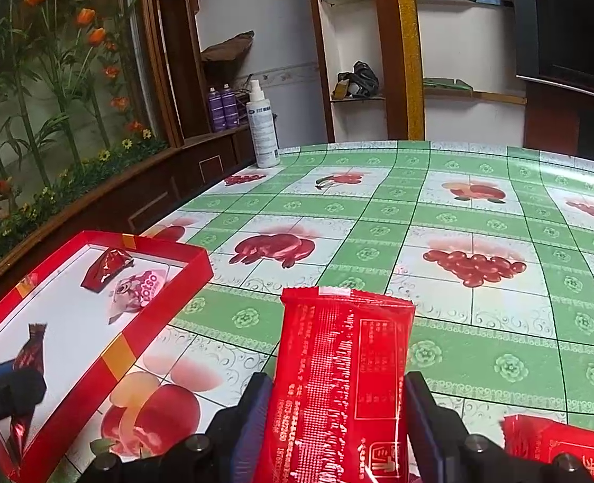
Q: Estimate the distance that separates the surface at (204, 116) and the surface at (531, 364). (in centimeters) Don't use digits.
A: one hundred sixty centimetres
Q: Estimate the distance that separates the surface at (292, 294) and the surface at (513, 473). (in centimeters) Don't use digits.
A: eleven centimetres
Q: Estimate the distance that separates the surface at (124, 215) and the surface at (353, 177). (in centimeters) Don't use digits.
A: ninety-six centimetres
Q: Farther one, the surface at (513, 473) or the surface at (531, 364)?
A: the surface at (531, 364)
Q: Is the surface at (124, 215) less than 69 centimetres away from where the picture was taken? (yes/no)
A: no
Q: Estimate the camera's range to the surface at (353, 177). (in centimeters) Don't use digits.
A: forty-nine centimetres
Q: Estimate the distance from the camera to the surface at (204, 116). (in centimeters) Don't use digits.
A: one hundred forty-seven centimetres
